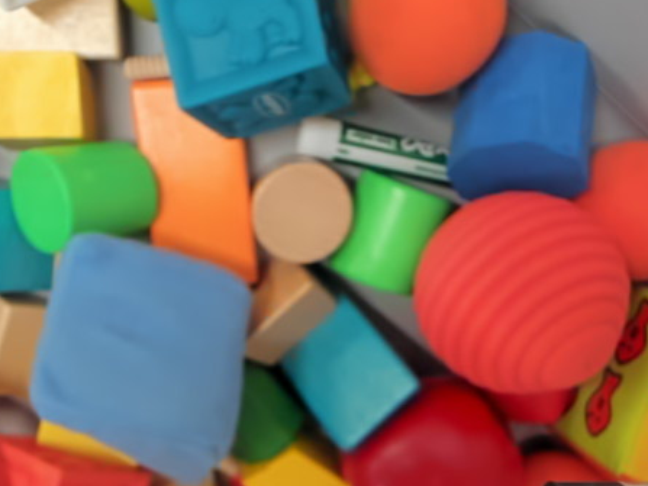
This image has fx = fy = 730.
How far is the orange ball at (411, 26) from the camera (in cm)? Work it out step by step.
True span ≈ 5.6 cm
Opposite edges: (351, 26), (503, 26)
Span in the image = 503 - 351 = 152 px
Distance from the camera = focal length × true span / span in the image = 730 × 5.6 / 152 = 26.9 cm
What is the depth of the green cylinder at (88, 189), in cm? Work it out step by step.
True span ≈ 5.9 cm
Opposite edges: (13, 208), (152, 174)
Span in the image = √((152 - 13)² + (208 - 174)²) = 143 px
Distance from the camera = focal length × true span / span in the image = 730 × 5.9 / 143 = 30.1 cm
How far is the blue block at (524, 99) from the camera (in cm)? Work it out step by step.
True span ≈ 6.1 cm
Opposite edges: (516, 189), (531, 32)
Span in the image = √((531 - 516)² + (189 - 32)²) = 158 px
Distance from the camera = focal length × true span / span in the image = 730 × 6.1 / 158 = 28.2 cm
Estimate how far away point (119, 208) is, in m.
0.302
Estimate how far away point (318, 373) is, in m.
0.331
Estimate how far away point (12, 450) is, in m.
0.308
